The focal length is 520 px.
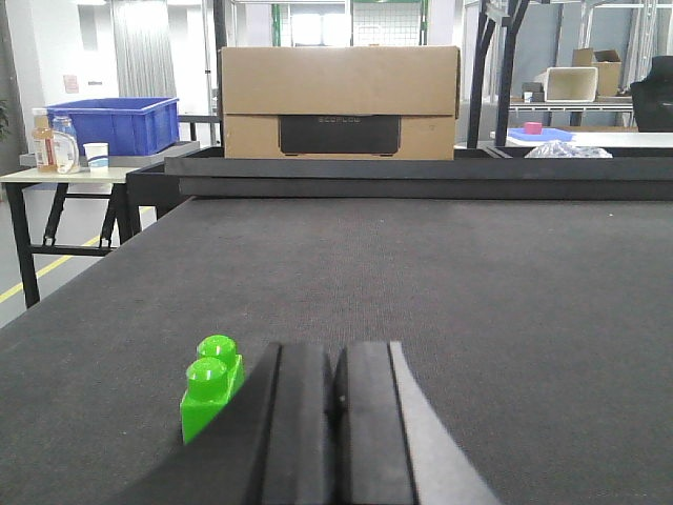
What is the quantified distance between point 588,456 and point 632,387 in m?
0.105

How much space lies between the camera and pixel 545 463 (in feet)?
1.070

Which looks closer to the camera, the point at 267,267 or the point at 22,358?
the point at 22,358

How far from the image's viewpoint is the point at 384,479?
2.75 inches

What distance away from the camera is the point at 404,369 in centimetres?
9.6

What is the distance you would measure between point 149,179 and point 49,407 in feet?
3.016

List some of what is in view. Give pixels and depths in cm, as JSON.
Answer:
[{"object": "green two-stud brick", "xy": [211, 384], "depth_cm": 33.7}, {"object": "blue plastic bin", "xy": [106, 120], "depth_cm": 157.6}]

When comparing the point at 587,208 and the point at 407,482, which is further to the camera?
the point at 587,208

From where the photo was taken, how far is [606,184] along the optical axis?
3.343 ft

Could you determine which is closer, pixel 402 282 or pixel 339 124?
pixel 402 282

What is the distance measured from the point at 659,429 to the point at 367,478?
37.7 cm

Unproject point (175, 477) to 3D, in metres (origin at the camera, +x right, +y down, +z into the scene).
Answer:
(-0.020, 0.033, 0.069)

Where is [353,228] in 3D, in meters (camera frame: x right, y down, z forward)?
(0.046, -0.002, 0.828)

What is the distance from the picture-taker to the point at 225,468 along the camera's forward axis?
71mm

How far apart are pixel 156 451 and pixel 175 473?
302 millimetres

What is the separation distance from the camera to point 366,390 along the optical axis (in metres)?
0.089

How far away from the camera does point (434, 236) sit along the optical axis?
2.598 ft

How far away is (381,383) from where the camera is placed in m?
0.091
